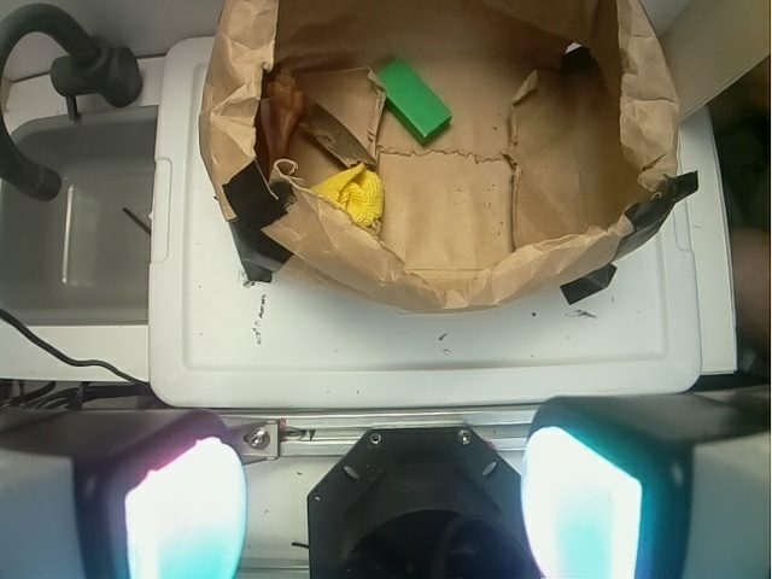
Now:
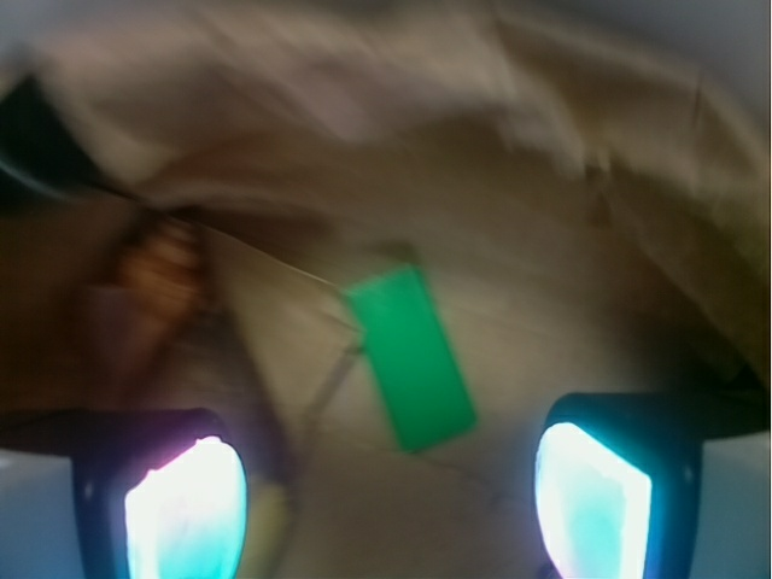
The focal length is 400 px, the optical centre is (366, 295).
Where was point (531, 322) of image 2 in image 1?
[452, 73]
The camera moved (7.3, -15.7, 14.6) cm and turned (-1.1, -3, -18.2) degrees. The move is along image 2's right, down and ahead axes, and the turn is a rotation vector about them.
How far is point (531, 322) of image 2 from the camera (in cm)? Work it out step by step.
In image 1: (452, 73)
Lens distortion: small
Without the rotation = (452, 73) rotated by (1.1, 3, 18.2) degrees = (543, 102)
Parallax in y = 102 - 322 = -220 px
Pixels from centre = 102 - 295 = -193 px
Depth = (focal length * move down - pixels from centre * move ahead) / parallax = (400 * (-15.7) - (-193) * 14.6) / (-220) = (-6280 - (-2817.8)) / (-220) = -3462.2 / (-220) = 15.7 cm
